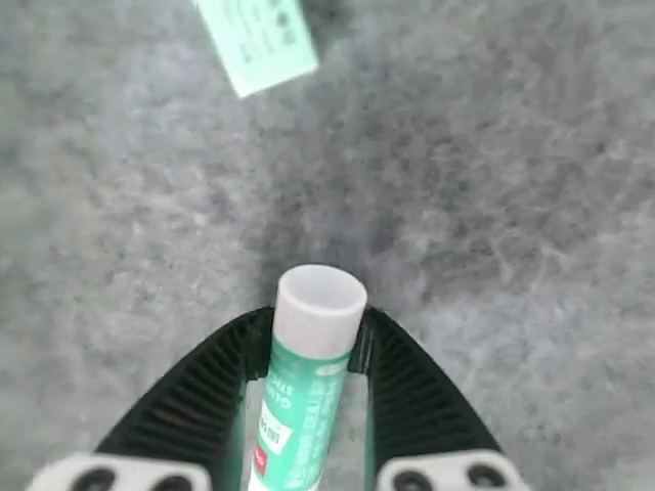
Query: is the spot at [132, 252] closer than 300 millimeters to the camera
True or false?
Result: true
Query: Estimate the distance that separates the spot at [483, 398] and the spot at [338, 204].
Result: 7.5 centimeters
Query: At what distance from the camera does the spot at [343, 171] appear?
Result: 10.7 centimeters
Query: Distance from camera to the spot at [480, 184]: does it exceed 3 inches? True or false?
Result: true
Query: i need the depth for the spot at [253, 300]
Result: 12.3 centimeters
